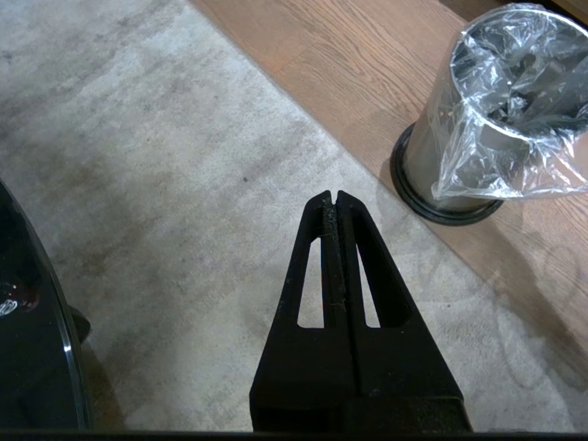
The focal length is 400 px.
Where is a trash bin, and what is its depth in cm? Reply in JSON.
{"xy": [521, 133], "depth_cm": 45.9}
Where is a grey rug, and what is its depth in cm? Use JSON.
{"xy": [162, 160], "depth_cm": 81.6}
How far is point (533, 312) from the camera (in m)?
0.714
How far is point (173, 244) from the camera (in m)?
0.768
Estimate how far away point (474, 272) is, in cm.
73.6
